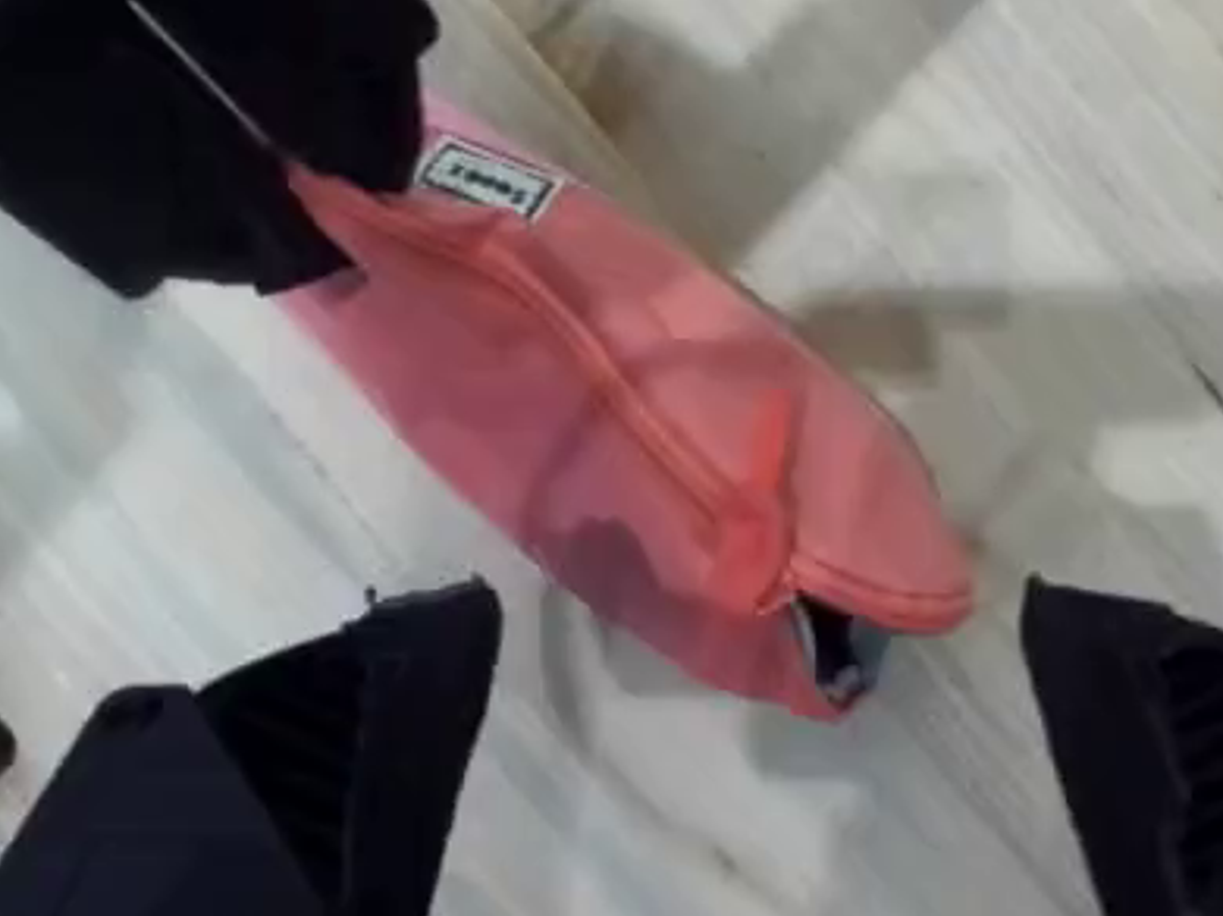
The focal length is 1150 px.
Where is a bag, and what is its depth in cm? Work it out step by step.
Location: (694, 472)
Edge pixels: (332, 180), (890, 632)
Size in the image = sqrt((890 - 332)**2 + (632 - 180)**2) = 718 px
True size ~ 16.8 cm
Depth = focal length * true size / size in the image = 1150 * 16.8 / 718 = 26.9 cm
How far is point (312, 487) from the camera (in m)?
0.370
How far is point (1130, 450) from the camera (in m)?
0.342
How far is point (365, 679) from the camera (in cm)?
15.3
